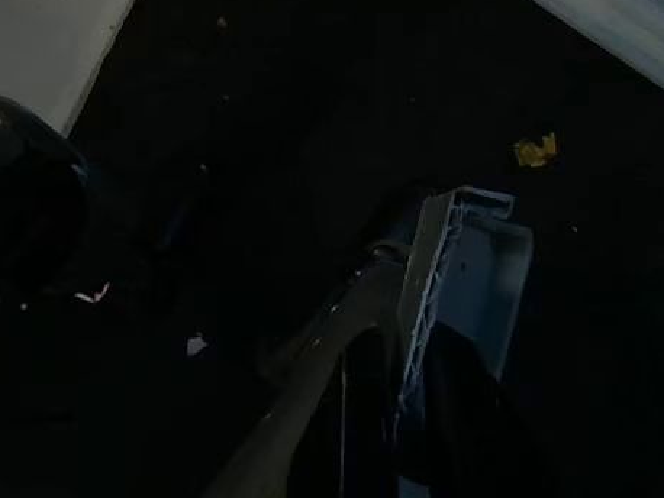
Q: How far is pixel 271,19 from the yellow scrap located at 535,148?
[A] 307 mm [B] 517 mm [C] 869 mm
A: A
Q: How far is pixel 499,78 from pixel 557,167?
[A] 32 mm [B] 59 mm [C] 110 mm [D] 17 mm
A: C
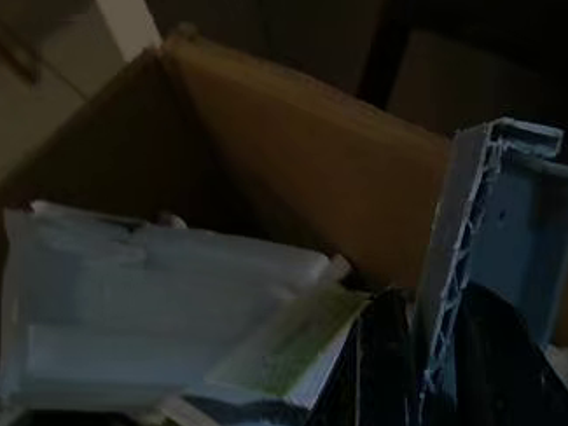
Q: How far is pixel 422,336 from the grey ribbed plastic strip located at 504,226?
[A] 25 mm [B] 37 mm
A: A
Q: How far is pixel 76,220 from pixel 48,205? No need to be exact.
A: 14 mm
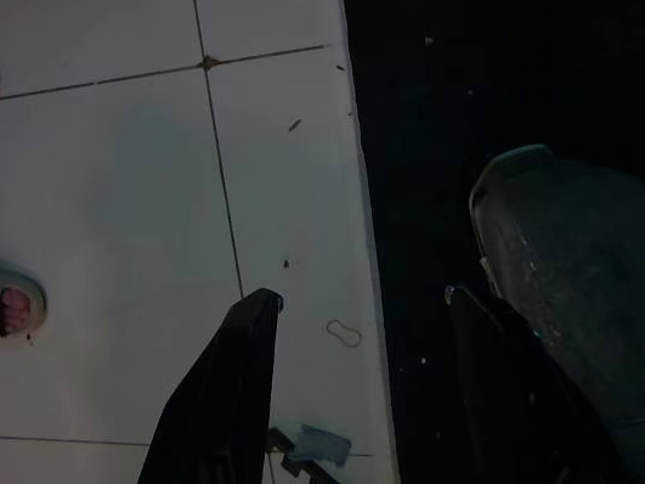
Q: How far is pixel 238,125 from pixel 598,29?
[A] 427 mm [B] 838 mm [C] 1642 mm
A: A
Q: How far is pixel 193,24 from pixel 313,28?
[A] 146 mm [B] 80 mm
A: A
